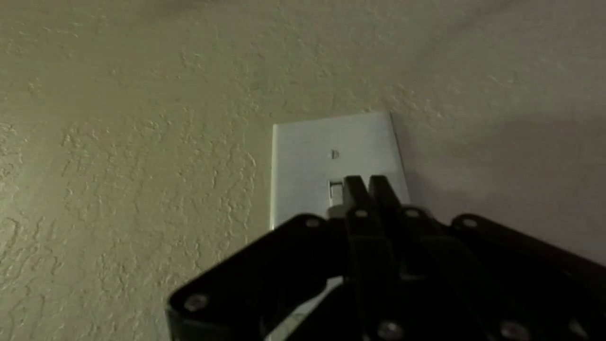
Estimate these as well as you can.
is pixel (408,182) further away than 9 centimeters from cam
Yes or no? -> yes
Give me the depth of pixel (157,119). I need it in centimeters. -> 27.4 centimeters.
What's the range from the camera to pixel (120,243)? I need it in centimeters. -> I'd say 21.7 centimeters.
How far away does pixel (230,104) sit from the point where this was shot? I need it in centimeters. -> 26.9 centimeters or so.
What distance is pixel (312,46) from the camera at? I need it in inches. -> Depth: 11.4 inches.
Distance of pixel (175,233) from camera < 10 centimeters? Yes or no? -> no
